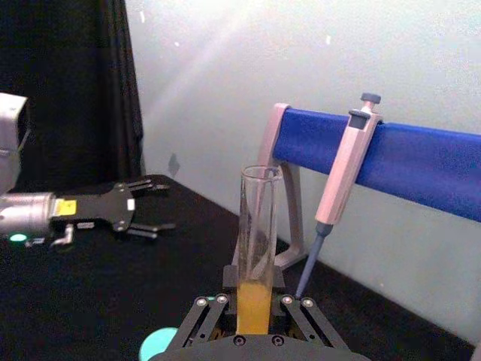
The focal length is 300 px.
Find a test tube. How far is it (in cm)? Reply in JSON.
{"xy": [259, 182], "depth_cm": 11.2}
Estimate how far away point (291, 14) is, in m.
0.473
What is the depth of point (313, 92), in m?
0.475
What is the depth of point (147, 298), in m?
0.420
